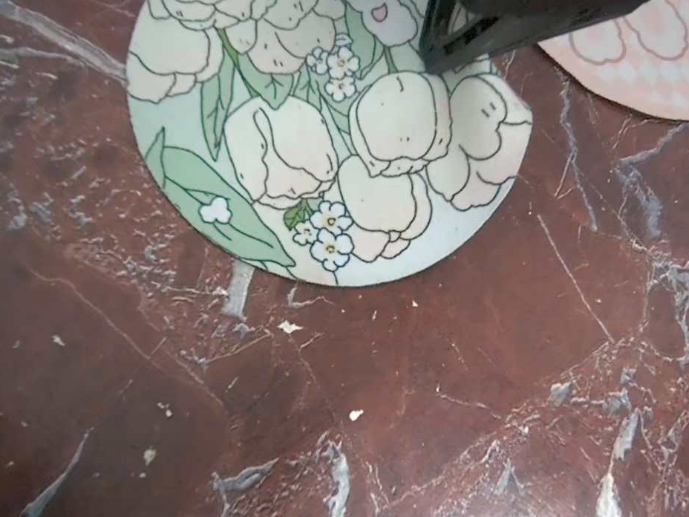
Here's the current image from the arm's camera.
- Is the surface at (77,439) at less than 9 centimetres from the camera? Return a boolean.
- False
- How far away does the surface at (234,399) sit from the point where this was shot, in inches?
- Roughly 7.1 inches from the viewpoint.
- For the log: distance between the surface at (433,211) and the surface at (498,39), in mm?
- roughly 68 millimetres
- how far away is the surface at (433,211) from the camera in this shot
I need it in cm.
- Somewhere near 21.9 centimetres.
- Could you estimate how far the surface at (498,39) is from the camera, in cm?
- About 17.4 centimetres from the camera.
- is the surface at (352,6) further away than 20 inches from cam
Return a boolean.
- False
